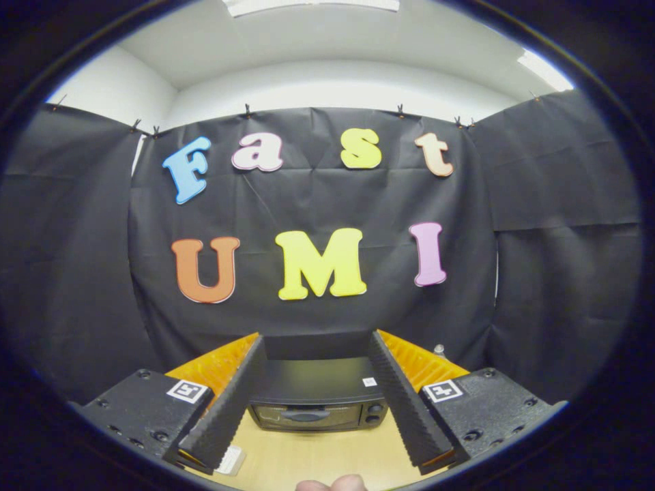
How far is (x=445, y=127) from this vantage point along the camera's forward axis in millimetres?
1014

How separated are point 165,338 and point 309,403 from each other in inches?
30.81

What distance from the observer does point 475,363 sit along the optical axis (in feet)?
2.863

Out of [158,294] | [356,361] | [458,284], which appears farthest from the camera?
[458,284]

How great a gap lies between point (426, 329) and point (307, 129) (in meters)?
1.200

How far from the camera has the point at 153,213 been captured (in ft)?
2.486

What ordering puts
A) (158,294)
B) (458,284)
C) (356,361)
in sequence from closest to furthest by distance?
1. (356,361)
2. (158,294)
3. (458,284)

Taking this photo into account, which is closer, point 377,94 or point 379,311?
point 379,311

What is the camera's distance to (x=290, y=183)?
0.869 meters

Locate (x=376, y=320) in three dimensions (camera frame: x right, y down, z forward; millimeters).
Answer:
(201, 345, 819)

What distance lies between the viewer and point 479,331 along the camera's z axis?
2.897 ft

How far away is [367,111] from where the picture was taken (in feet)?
3.207

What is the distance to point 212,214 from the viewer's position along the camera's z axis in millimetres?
811

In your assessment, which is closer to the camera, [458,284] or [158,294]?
[158,294]

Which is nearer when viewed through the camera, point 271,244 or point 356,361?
point 356,361

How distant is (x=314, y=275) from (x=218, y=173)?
656mm

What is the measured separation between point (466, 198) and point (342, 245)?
72.2 centimetres

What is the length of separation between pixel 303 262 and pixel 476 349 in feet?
3.647

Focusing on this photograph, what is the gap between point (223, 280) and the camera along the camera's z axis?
77.9cm

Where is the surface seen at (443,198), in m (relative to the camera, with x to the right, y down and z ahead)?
(0.562, -0.265, 0.937)

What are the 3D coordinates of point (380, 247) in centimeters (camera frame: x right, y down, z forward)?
(21.7, 0.8, 88.5)

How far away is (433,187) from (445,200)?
0.294 ft

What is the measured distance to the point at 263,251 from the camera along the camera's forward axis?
82.6 cm
